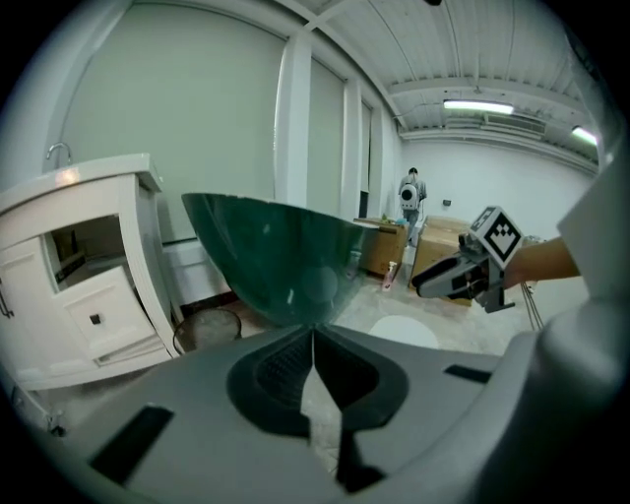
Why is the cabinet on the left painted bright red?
It isn't red; the cabinet is white.

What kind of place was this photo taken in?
An indoor room with white walls

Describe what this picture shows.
A fisheye view of a white room shows a gripper holding up a dark green bowl, with a white cabinet on the left, cardboard boxes in the back, and another gripper with a patterned marker on the right.

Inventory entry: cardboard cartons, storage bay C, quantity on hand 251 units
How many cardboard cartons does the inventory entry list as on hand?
251 units

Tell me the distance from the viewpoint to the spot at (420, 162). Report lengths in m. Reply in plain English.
Along the camera's viewing axis, the spot at (420, 162) is 2.727 metres out.

